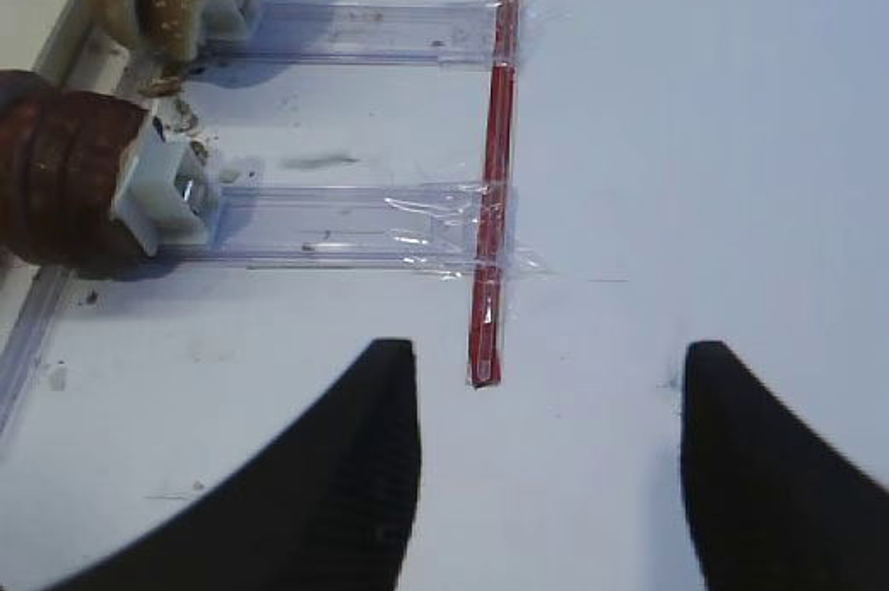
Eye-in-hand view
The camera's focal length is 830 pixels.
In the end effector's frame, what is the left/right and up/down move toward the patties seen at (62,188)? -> 16.3 centimetres left, 3.4 centimetres down.
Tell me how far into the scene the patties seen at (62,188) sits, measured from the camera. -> Around 28.2 centimetres.
